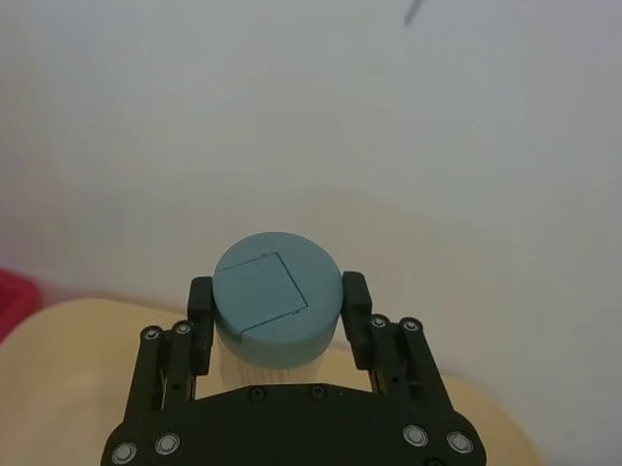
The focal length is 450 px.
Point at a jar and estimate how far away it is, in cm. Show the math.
Location: (275, 301)
Opposite edges: (278, 232), (278, 368)
Span in the image = 368 − 232 = 136 px
Physical span ≈ 5.2 cm
Depth = focal length × physical span / span in the image = 450 × 5.2 / 136 = 17.2 cm
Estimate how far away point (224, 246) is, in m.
0.312
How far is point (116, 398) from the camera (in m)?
0.340
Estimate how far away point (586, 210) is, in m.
0.246
